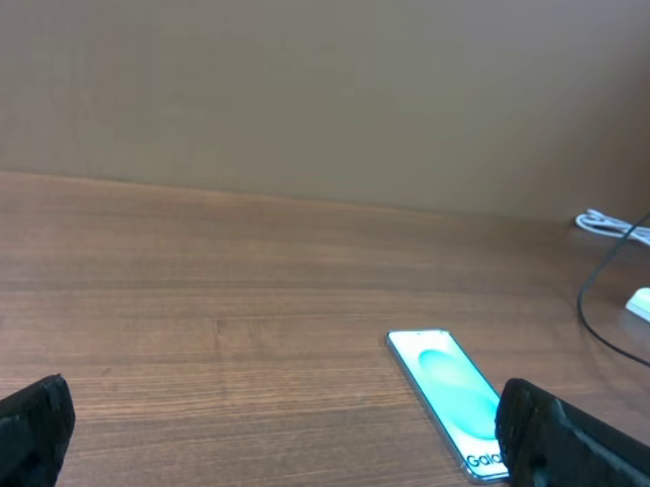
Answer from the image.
ok so the spot at (412, 84) and the spot at (285, 326), which one is further away from the camera in this shot
The spot at (412, 84).

Is the distance from the camera to the spot at (215, 459) smaller than the distance from the camera to the spot at (169, 318)?
Yes.

What's the distance to the spot at (45, 34) from the camera position? Report lengths in centimetres.
46.3 centimetres.

